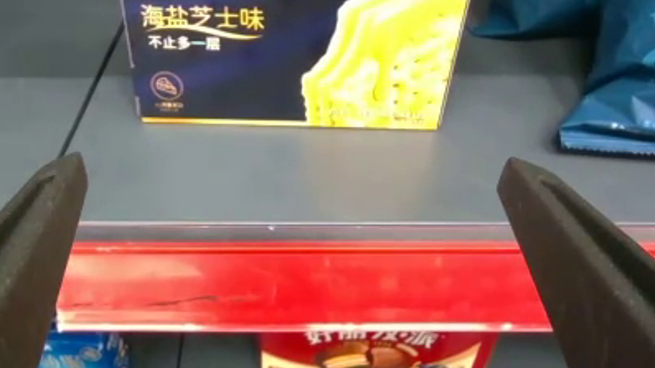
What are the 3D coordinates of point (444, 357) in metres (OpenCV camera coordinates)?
(0.134, 0.202, 0.645)

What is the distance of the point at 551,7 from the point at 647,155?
15.6 cm

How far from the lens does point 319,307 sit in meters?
0.252

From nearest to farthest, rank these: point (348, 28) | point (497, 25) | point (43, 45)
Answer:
point (348, 28) → point (43, 45) → point (497, 25)

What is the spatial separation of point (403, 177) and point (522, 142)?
0.263ft

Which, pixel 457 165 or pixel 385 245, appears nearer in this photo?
pixel 385 245

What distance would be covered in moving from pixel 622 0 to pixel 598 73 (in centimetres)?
4.3

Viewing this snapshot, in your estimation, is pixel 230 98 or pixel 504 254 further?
pixel 230 98

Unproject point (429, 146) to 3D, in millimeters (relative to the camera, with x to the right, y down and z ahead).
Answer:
(56, -21, 312)

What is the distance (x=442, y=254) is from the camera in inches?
9.72

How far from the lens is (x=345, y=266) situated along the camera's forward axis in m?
0.244

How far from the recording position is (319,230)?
0.813 feet

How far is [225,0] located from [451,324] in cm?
19.4

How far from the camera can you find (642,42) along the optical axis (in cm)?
30.3

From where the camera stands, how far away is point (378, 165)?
0.294 meters

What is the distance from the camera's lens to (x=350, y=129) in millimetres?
321

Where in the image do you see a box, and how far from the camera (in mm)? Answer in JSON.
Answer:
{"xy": [302, 17], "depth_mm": 285}

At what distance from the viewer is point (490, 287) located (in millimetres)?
258
